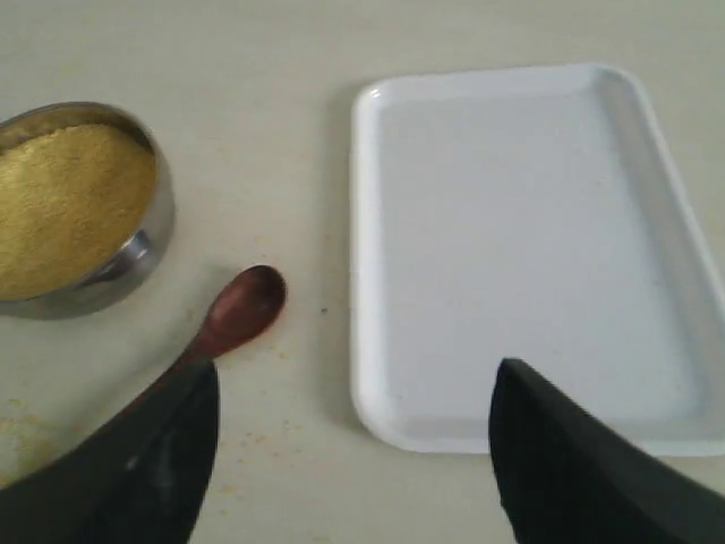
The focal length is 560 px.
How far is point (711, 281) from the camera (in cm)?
29.9
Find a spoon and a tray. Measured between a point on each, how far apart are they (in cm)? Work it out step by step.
Spoon: at (232, 316), depth ≈ 32.5 cm
Tray: at (521, 227), depth ≈ 34.2 cm
Difference across the image ≈ 18.1 cm
Depth difference = 34.2 − 32.5 = 1.7 cm
Total distance = √(difference across the image² + depth difference²) = √(18.1² + 1.7²) = 18.2 cm
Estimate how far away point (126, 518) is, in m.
0.073
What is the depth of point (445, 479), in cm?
27.2
